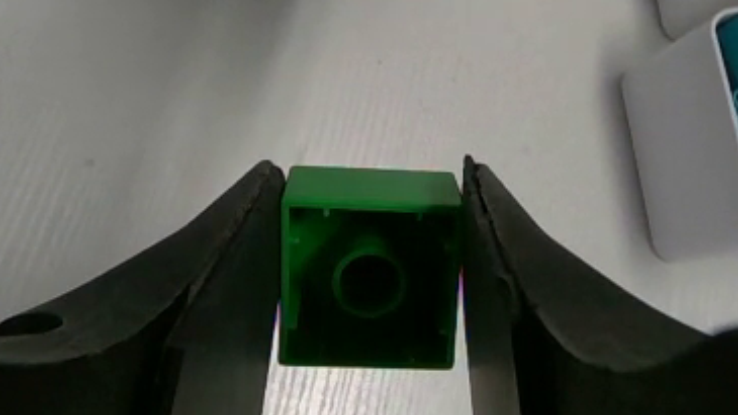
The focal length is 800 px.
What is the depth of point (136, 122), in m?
0.304
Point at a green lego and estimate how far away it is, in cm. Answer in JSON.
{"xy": [369, 235], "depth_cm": 13.7}
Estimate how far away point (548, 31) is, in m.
0.377
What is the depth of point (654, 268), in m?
0.355
